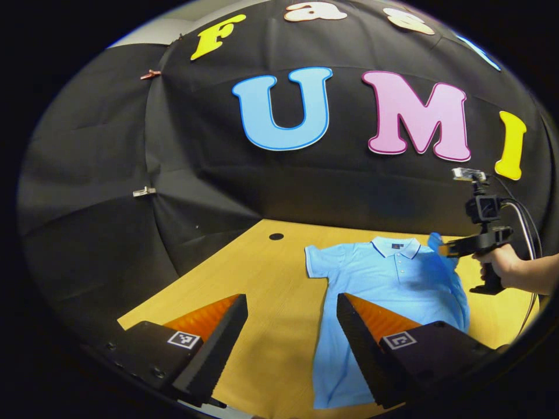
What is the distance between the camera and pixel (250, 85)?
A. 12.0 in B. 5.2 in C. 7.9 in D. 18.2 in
D
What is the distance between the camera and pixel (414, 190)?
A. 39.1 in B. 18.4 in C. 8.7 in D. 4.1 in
B
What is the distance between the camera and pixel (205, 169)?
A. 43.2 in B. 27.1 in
B
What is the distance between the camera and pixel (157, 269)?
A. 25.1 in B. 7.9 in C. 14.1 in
A
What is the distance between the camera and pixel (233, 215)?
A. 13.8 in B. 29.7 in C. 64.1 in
B
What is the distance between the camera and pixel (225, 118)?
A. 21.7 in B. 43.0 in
A
